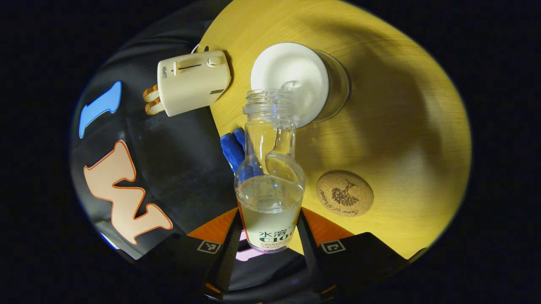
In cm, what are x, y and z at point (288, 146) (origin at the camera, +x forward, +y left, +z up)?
(9.2, -1.2, 0.6)

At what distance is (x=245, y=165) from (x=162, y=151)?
0.420 meters

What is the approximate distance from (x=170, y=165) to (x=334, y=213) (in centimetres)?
47.5

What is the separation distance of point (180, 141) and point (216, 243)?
44.4cm

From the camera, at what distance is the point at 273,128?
8.5cm

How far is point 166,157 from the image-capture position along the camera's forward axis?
35.1 centimetres

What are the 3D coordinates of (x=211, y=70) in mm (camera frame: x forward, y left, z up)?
(202, 117, 191)

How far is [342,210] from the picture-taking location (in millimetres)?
173

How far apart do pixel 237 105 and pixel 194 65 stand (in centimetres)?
14.7

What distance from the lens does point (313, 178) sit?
0.196m

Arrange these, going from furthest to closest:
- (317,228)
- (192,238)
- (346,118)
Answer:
(346,118) → (317,228) → (192,238)

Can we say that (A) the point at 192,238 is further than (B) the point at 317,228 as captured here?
No

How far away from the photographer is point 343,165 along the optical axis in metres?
0.147

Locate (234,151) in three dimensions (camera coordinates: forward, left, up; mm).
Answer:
(310, 85, 8)

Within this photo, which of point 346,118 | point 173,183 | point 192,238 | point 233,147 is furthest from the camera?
point 173,183

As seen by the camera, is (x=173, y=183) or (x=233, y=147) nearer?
(x=233, y=147)

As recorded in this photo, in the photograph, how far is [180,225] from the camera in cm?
33.6

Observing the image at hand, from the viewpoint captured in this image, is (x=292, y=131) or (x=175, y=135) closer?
(x=292, y=131)

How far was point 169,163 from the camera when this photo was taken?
0.355m

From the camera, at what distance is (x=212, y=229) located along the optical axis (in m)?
0.089

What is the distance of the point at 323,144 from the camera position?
158 mm

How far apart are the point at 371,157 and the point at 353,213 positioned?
10.7 cm

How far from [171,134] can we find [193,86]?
10.55 inches
